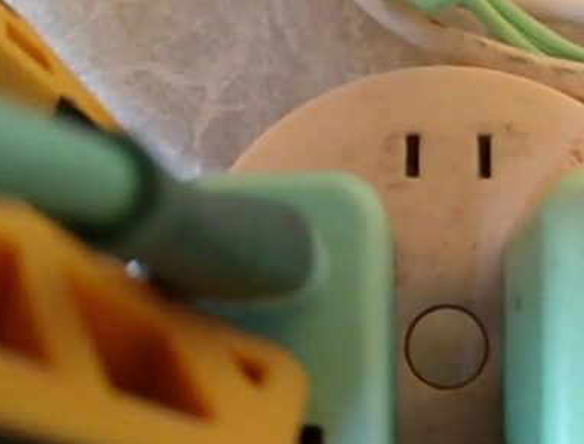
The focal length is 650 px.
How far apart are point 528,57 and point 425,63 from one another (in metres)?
0.024

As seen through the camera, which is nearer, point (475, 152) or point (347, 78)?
point (475, 152)

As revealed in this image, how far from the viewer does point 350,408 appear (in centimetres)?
6.6

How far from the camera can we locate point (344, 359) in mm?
67

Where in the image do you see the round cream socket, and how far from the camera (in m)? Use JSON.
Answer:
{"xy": [446, 171], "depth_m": 0.107}

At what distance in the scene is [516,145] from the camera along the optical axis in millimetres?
104

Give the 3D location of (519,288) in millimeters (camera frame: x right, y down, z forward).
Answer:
(30, 9, 81)

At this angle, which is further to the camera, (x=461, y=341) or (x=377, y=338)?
(x=461, y=341)

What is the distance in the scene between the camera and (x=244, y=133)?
0.484 ft

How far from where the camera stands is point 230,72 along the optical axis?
0.150 m

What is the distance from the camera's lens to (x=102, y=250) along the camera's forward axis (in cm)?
4.4

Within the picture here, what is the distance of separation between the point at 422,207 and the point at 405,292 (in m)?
0.015

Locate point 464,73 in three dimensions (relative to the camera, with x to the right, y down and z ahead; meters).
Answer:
(0.030, -0.026, 0.108)

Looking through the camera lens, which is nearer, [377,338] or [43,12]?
[377,338]

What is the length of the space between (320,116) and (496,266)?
40 mm

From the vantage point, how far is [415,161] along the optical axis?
10.9 centimetres

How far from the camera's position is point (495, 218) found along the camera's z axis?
103mm

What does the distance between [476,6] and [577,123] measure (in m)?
0.045
